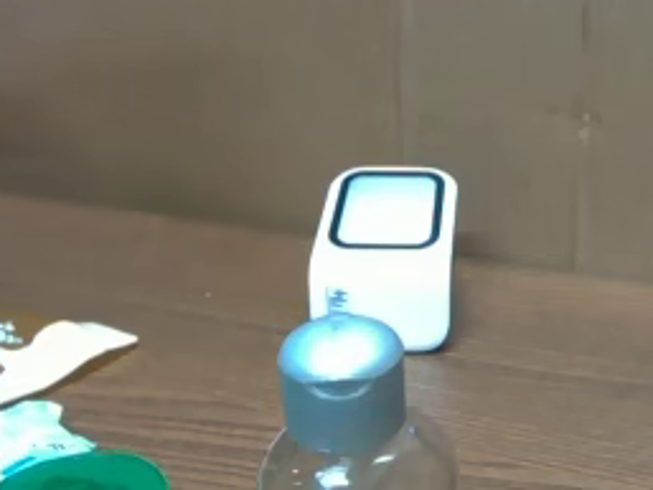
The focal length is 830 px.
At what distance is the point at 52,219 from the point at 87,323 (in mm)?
275

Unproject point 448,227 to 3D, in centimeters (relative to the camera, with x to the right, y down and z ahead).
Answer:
(8.2, -1.2, 54.2)

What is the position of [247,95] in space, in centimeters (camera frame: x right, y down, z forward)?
(-6.2, -12.6, 73.8)

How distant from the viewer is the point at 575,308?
568mm

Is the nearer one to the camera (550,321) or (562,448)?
(562,448)

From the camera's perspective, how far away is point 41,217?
836 mm

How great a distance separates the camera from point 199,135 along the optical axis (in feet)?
2.564

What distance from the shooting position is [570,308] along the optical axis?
0.569 m

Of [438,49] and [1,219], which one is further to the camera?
[1,219]

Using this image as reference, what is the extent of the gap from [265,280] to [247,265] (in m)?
0.037

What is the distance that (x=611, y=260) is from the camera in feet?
2.016

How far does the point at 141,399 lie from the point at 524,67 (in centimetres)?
34.7

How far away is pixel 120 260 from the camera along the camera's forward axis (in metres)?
0.722

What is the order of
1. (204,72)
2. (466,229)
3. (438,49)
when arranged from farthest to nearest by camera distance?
(204,72), (466,229), (438,49)

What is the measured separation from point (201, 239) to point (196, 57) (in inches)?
6.16

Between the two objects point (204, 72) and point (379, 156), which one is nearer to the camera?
point (379, 156)

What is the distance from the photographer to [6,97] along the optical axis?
0.897 metres

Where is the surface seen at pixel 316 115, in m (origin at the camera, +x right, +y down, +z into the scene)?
(-0.005, -0.107, 0.708)

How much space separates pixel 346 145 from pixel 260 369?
0.245 meters

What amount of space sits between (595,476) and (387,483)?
0.741ft

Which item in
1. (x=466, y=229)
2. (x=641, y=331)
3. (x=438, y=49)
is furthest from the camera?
(x=466, y=229)

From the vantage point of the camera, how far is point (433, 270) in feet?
1.690

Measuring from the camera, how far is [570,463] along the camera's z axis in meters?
0.404
